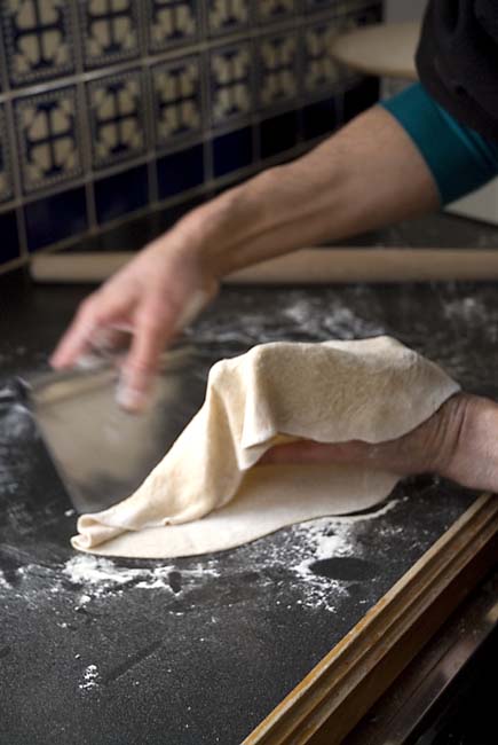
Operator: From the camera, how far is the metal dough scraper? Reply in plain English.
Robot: Looks like 108.1 cm.
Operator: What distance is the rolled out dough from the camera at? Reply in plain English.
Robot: 96.7 cm from the camera.
